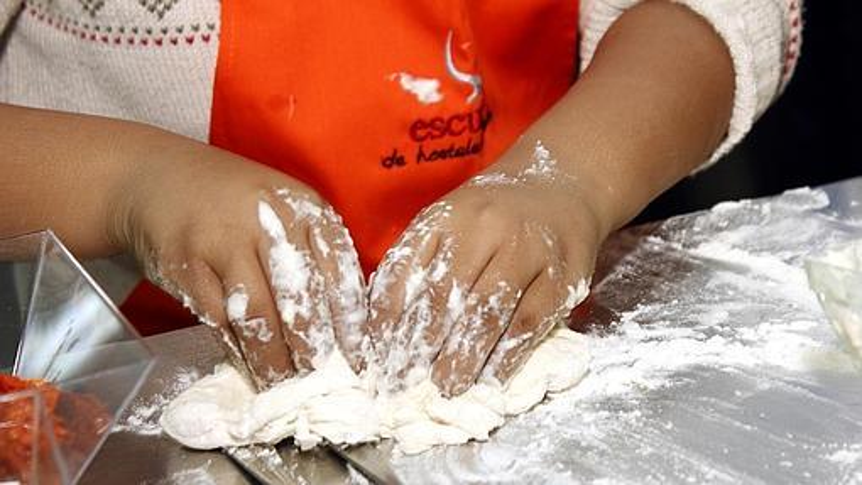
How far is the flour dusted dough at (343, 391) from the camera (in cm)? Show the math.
Edges: (160, 423), (583, 377)
Physical size ≈ 14.0 cm
Size in pixels = √((583 - 160)² + (423 - 377)²) = 425 px
Focal length ≈ 1890 px
Distance = focal length · physical size / size in pixels = 1890 · 14.0 / 425 = 62.3 cm
